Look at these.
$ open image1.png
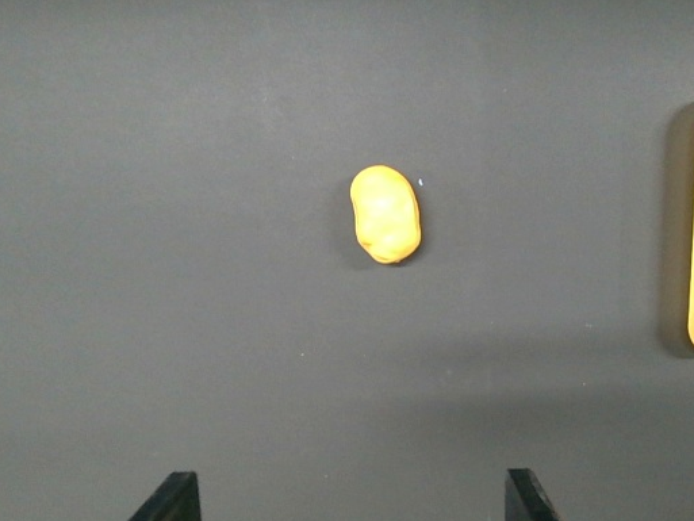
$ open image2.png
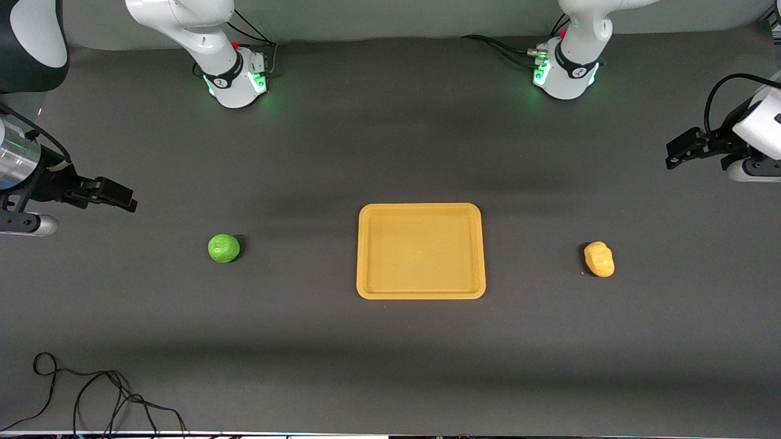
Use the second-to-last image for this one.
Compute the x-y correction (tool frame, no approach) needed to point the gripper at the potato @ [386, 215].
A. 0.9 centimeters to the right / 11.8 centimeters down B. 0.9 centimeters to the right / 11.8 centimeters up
B
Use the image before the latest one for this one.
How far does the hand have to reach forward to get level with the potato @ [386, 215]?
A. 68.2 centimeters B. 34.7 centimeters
B
